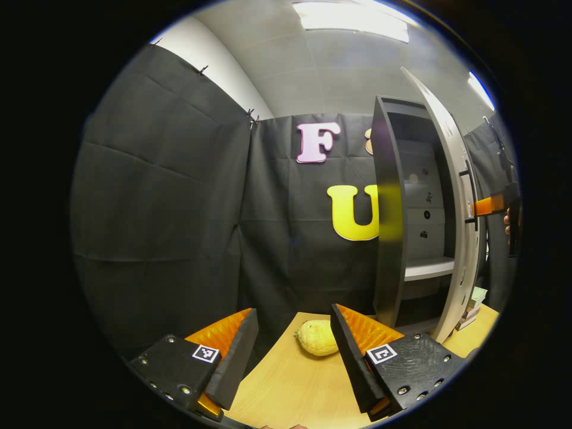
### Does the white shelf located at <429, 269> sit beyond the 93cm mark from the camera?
No

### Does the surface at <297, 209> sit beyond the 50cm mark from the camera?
Yes

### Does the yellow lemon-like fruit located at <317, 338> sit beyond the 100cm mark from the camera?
No

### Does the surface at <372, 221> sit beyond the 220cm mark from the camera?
No

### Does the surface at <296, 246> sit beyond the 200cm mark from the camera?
No

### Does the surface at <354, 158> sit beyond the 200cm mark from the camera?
No

